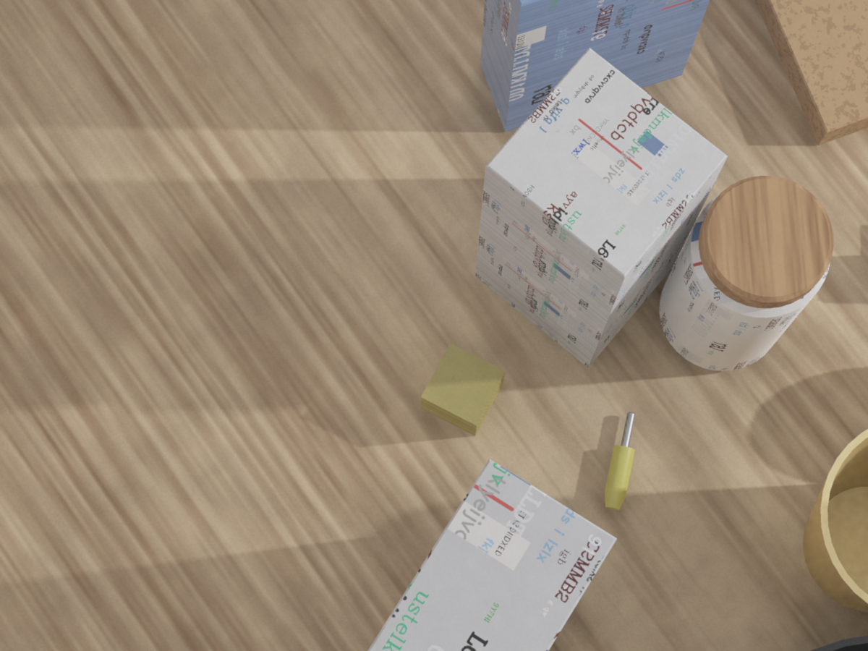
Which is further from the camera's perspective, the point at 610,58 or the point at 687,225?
the point at 610,58

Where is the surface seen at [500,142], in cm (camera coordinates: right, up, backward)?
(3.4, 9.3, -96.9)

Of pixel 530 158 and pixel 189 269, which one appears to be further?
pixel 189 269

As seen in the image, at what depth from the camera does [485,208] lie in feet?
2.73

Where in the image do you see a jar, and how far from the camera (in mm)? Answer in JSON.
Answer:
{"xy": [746, 272], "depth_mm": 807}

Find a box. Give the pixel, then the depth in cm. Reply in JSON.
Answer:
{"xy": [591, 205], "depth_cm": 77.1}

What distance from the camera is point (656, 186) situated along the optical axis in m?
0.77

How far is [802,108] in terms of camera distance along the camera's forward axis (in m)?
0.97

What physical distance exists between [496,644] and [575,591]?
0.118ft

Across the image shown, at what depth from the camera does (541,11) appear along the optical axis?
820mm

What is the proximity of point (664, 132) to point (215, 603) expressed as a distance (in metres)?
0.32

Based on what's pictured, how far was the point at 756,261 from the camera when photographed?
0.81m

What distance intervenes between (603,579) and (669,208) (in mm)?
227

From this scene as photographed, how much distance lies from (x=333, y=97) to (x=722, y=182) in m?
0.20

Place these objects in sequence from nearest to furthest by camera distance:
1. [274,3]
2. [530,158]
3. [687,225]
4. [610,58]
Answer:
[530,158], [687,225], [610,58], [274,3]

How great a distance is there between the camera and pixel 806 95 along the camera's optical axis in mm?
957

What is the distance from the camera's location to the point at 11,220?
959 millimetres

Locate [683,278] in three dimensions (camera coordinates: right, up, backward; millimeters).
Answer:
(113, 21, -856)

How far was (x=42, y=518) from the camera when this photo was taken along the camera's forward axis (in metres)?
0.93
